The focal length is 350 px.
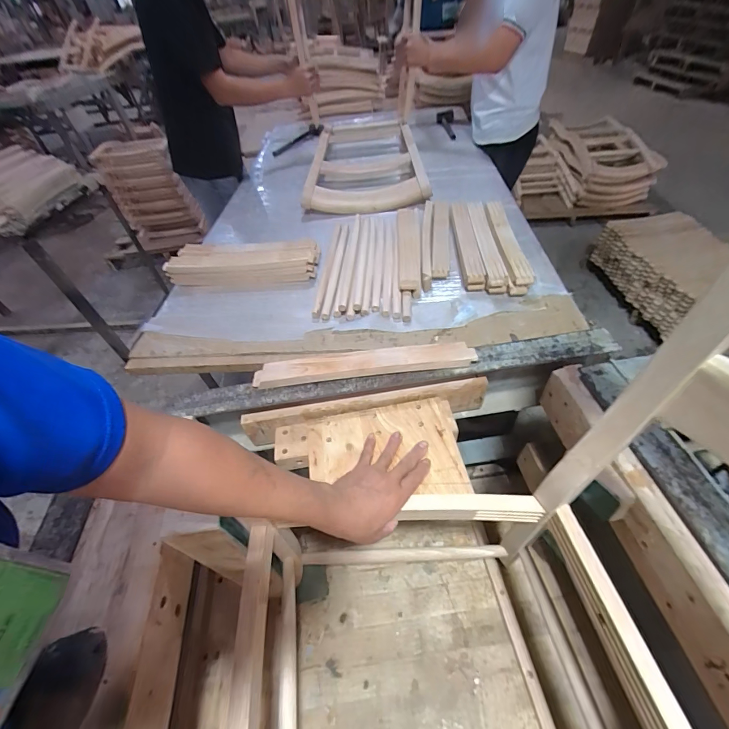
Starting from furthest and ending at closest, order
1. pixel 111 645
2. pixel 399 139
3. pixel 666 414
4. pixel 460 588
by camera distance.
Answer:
pixel 399 139 > pixel 460 588 > pixel 111 645 > pixel 666 414

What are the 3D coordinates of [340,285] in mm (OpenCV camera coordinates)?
(-59, -192, 865)

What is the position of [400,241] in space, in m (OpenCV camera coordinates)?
(0.107, -0.362, 1.040)

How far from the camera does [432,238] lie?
1009mm

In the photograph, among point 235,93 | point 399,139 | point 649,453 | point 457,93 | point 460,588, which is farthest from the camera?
point 457,93

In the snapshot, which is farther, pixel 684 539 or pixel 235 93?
pixel 235 93

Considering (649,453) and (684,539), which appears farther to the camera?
(649,453)

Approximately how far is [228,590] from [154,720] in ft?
1.317

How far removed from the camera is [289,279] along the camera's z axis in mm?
926

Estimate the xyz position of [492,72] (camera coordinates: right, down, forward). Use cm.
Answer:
(42.8, -97.6, 118.2)

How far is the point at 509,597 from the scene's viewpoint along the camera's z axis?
0.766 metres

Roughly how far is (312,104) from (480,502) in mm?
2027

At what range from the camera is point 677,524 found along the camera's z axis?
0.438m

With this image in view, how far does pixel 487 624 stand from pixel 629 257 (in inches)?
68.20

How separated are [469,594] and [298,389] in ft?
1.932

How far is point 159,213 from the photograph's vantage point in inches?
94.79

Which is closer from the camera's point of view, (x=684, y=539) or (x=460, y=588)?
(x=684, y=539)

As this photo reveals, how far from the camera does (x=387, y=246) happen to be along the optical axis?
1016 millimetres

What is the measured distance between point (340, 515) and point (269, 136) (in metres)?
2.031

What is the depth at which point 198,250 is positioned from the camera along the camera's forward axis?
0.998 metres

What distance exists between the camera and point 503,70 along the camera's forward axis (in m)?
1.210

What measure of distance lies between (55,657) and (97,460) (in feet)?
0.888

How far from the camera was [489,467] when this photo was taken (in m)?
0.957
